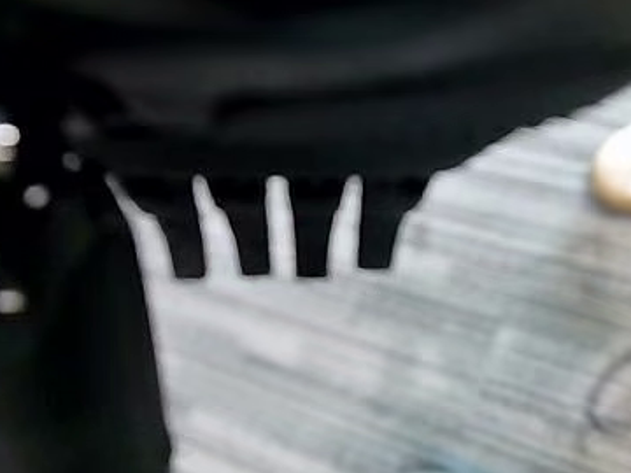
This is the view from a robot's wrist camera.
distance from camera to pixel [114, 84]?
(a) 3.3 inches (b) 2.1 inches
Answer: b
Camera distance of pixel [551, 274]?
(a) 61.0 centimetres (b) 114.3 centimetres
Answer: a
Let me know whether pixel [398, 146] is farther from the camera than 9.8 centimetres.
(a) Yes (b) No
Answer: b
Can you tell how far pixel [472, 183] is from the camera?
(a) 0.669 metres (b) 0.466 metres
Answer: a
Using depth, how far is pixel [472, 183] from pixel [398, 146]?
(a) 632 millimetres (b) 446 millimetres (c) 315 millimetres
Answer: a
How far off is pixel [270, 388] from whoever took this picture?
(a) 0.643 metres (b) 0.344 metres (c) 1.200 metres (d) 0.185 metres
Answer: a
